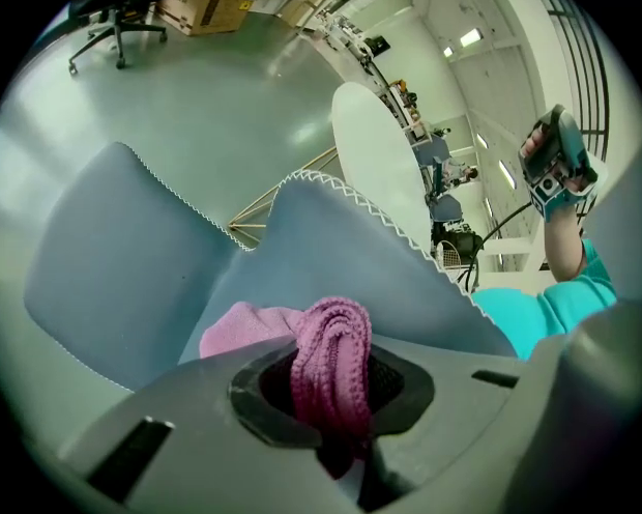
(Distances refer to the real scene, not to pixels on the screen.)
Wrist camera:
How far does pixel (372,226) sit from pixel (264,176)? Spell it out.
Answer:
nine hundred seven millimetres
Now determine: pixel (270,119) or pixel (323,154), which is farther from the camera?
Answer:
pixel (270,119)
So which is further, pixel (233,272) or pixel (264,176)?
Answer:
pixel (264,176)
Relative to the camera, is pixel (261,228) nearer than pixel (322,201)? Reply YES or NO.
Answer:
NO
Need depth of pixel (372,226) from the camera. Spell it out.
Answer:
one hundred seven millimetres
